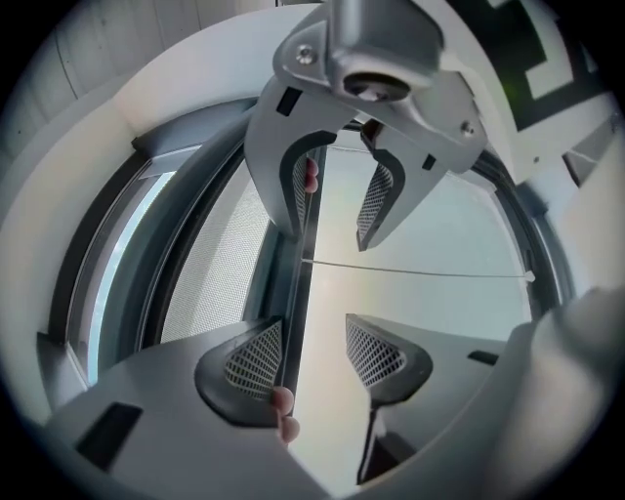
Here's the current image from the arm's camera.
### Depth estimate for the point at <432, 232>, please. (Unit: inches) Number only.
8.9

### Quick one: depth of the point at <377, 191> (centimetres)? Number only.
9.9

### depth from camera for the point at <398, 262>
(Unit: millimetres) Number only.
200

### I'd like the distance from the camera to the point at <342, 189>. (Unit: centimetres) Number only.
26.5

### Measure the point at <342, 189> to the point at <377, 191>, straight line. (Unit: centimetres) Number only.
17.9

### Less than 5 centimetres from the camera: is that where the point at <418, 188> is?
nope

